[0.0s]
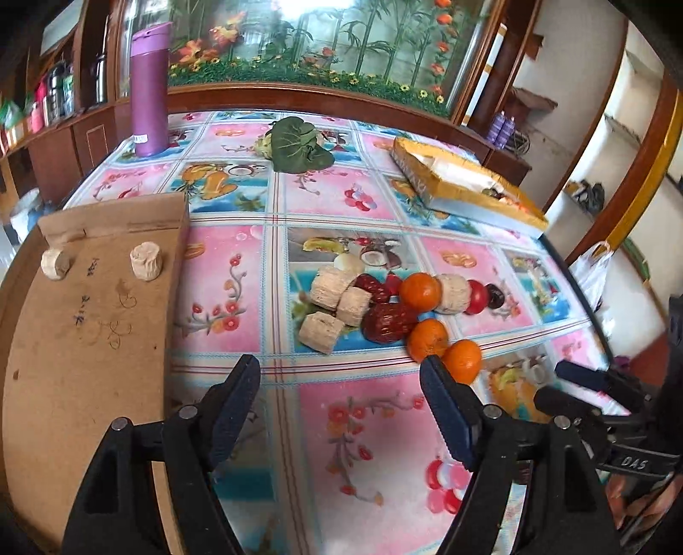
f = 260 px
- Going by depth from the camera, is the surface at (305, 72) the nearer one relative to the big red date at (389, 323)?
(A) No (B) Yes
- (A) No
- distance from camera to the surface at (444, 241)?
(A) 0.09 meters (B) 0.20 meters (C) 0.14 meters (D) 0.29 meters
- (D) 0.29 meters
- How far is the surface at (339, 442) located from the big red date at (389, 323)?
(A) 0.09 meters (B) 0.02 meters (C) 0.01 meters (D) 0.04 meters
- (A) 0.09 meters
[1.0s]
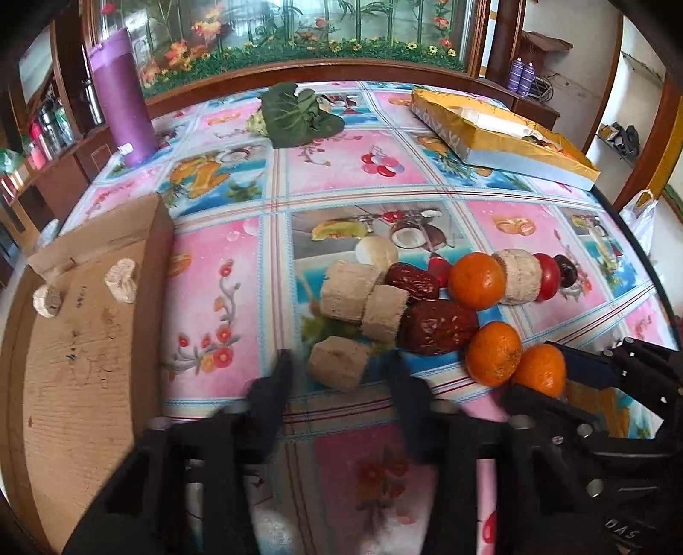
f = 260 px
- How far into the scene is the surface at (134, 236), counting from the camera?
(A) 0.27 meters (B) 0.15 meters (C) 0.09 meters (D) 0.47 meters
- (B) 0.15 meters
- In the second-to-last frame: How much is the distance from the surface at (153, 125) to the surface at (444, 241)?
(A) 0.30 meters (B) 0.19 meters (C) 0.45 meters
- (C) 0.45 meters
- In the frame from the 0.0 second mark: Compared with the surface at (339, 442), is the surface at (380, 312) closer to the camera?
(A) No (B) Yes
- (A) No
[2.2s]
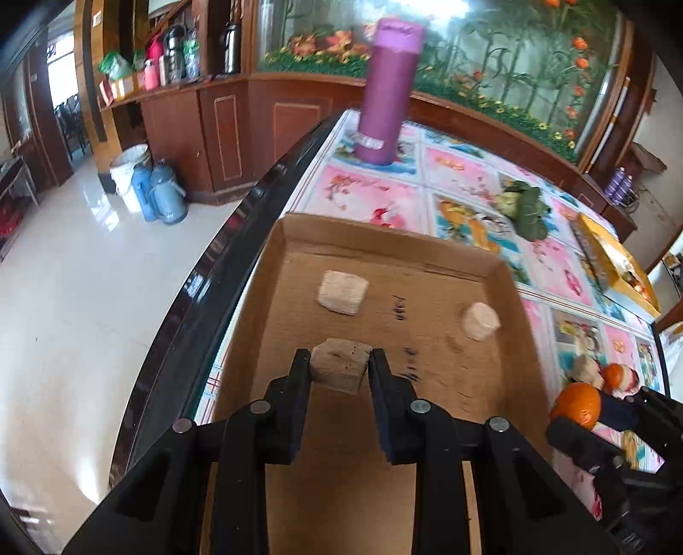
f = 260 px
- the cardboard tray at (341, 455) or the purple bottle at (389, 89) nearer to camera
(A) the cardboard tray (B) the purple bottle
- (A) the cardboard tray
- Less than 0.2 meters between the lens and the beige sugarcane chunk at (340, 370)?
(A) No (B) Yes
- (B) Yes
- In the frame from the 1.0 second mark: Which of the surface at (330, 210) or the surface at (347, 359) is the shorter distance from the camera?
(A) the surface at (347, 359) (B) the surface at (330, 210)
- (A) the surface at (347, 359)
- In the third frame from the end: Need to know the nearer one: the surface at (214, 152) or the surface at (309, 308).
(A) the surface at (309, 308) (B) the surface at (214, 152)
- (A) the surface at (309, 308)
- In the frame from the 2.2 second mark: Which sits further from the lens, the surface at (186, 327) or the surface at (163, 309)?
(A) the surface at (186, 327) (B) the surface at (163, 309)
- (B) the surface at (163, 309)
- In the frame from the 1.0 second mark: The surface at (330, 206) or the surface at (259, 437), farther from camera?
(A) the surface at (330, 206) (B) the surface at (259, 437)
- (A) the surface at (330, 206)
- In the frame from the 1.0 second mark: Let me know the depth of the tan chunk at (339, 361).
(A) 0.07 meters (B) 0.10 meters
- (B) 0.10 meters
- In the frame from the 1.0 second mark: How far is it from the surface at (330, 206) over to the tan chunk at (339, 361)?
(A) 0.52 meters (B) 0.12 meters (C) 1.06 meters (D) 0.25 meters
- (B) 0.12 meters
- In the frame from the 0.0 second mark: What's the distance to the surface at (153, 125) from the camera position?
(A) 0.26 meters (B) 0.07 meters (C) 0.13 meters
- (A) 0.26 meters
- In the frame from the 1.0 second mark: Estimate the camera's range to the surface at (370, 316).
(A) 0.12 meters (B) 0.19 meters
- (A) 0.12 meters
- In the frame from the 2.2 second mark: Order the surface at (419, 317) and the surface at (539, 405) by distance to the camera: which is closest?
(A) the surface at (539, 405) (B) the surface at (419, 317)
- (A) the surface at (539, 405)
